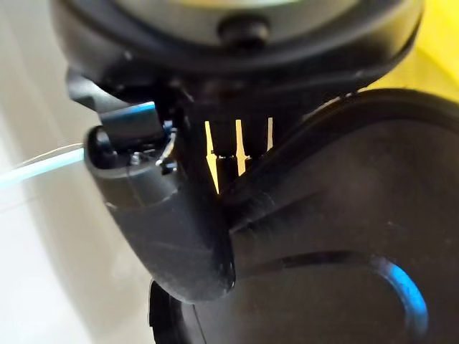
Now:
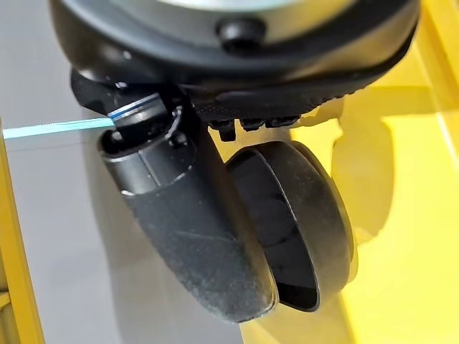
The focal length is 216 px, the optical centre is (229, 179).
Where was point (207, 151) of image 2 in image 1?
on the gripper
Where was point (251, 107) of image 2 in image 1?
on the gripper
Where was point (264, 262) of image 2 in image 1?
on the gripper
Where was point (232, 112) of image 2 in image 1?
on the gripper
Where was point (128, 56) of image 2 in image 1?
on the gripper
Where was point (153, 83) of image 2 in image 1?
on the gripper
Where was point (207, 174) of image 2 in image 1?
on the gripper
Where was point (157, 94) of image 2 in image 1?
on the gripper
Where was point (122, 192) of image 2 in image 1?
on the gripper
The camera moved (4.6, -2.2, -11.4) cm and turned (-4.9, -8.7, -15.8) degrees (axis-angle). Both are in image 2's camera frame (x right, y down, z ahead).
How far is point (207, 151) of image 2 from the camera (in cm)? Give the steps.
Match in image 1: it moves with the camera, so can't triangulate
Depth by eye: about 6.2 cm
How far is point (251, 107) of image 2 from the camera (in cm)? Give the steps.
Match in image 1: it moves with the camera, so can't triangulate
Depth by eye: about 6.8 cm
